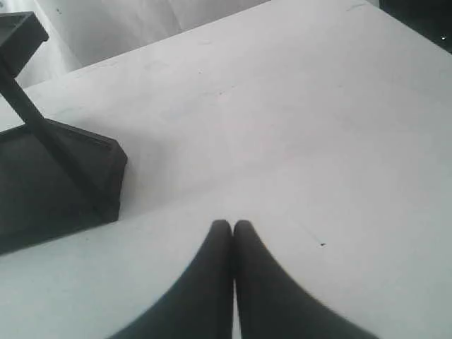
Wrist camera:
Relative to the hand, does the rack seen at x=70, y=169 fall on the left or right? left
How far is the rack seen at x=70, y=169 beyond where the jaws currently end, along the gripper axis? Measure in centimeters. about 18.1 cm
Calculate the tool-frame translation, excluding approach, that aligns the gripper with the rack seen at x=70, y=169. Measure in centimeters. 13.2 cm to the left / 4.6 cm down
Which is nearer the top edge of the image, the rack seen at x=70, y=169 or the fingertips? the rack seen at x=70, y=169
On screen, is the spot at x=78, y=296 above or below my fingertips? below
